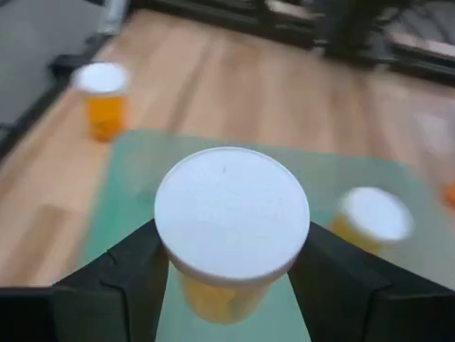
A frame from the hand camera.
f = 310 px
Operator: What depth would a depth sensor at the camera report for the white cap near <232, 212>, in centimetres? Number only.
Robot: 8.3
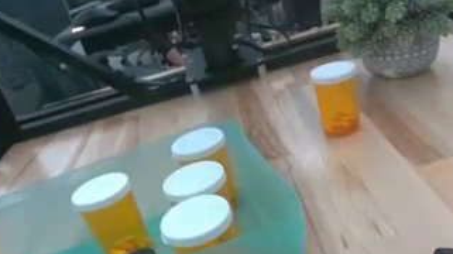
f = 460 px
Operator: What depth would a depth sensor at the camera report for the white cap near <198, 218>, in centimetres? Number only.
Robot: 27.3
